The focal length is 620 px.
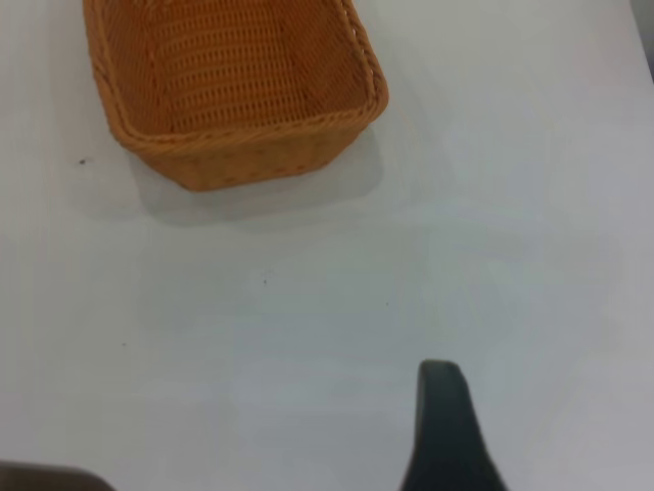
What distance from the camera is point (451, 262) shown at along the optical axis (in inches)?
19.30

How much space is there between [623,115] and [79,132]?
48.6 cm

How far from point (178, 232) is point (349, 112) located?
16.7cm

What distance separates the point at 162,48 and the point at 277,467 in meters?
0.37

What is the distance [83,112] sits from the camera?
535 mm

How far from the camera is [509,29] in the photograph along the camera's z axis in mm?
632

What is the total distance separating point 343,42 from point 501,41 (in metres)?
0.22

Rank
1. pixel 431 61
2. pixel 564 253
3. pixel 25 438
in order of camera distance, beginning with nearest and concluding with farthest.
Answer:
pixel 25 438 → pixel 564 253 → pixel 431 61

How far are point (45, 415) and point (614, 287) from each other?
1.388 feet

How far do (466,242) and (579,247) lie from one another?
0.299ft

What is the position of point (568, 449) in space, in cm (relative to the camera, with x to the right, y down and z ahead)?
(16.5, 13.4, 42.1)

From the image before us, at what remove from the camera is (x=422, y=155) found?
1.785 ft

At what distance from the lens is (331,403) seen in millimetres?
428

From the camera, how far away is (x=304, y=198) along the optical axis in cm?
51.4

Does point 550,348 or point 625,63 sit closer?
point 550,348

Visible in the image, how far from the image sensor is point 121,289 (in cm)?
46.3

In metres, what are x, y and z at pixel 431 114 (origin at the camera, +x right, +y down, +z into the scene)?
(0.100, -0.124, 0.569)

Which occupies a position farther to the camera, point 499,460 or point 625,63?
point 625,63

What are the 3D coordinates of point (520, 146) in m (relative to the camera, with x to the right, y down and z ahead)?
(0.176, -0.092, 0.554)

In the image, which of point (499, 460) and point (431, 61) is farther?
point (431, 61)

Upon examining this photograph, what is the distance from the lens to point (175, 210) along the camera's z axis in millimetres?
502

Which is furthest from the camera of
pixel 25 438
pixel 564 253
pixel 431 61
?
pixel 431 61

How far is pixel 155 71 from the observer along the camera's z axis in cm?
53.1
